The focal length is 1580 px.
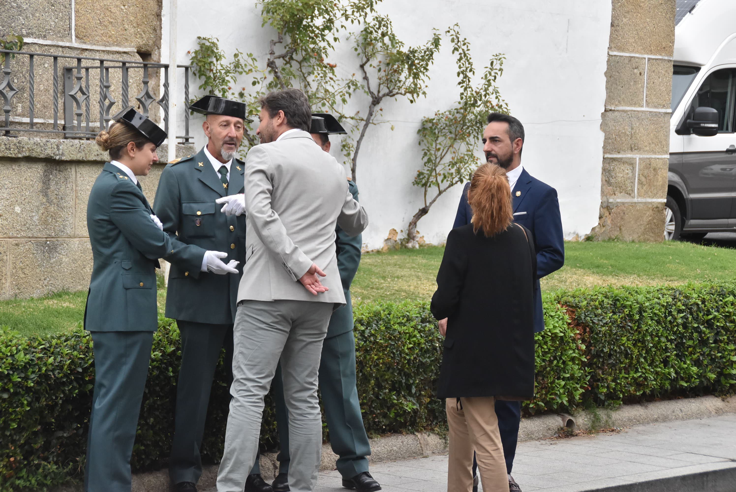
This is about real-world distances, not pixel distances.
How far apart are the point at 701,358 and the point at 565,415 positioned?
66.6 inches

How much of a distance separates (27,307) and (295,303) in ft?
18.7

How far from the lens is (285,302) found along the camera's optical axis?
7.03 metres

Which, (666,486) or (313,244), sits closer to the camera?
(313,244)

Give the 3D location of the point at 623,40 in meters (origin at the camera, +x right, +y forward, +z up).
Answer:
(3.77, 23.31, 3.02)

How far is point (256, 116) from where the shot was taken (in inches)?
716

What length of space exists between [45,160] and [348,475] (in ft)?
18.9

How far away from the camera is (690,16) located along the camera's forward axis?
25.5 metres

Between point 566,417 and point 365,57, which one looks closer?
point 566,417

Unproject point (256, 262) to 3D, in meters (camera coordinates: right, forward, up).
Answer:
(-0.50, 7.14, -0.07)

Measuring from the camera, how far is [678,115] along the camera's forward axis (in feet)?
81.0

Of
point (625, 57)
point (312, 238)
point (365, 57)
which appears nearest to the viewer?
point (312, 238)

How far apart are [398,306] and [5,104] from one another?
14.6ft

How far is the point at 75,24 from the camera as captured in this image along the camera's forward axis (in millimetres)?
15133

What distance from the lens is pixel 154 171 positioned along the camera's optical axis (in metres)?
14.6

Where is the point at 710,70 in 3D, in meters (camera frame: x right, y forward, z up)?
(5.36, 24.78, 2.74)

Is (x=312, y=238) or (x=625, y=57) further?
(x=625, y=57)

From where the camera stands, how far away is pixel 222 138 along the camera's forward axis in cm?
835

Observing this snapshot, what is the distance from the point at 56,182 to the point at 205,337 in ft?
18.8

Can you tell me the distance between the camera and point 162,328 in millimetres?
8672

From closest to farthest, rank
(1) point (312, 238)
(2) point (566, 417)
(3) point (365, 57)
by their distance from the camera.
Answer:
(1) point (312, 238) < (2) point (566, 417) < (3) point (365, 57)

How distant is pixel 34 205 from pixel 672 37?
13.3 m

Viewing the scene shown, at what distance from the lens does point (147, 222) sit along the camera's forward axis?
23.6 ft
